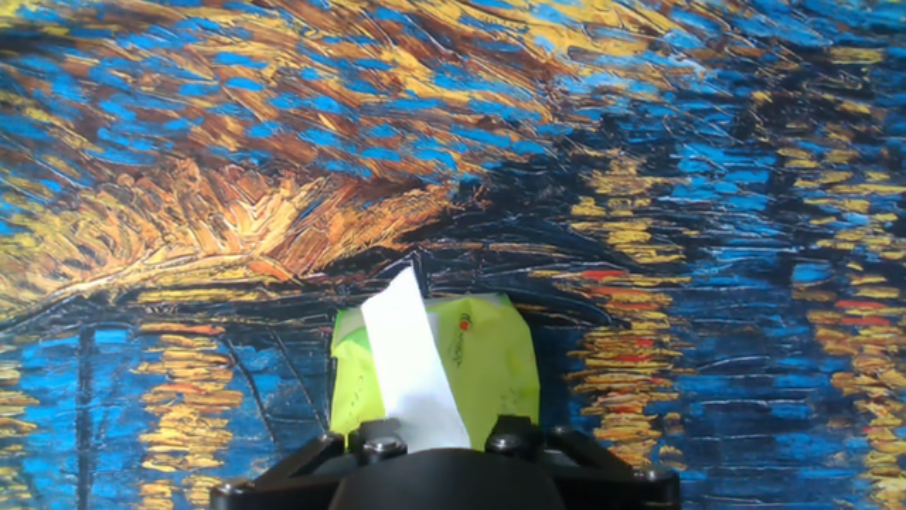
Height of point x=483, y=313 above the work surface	6.4 cm.
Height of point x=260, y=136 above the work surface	0.0 cm.
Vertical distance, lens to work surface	36.7 cm.
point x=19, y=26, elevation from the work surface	2.5 cm.
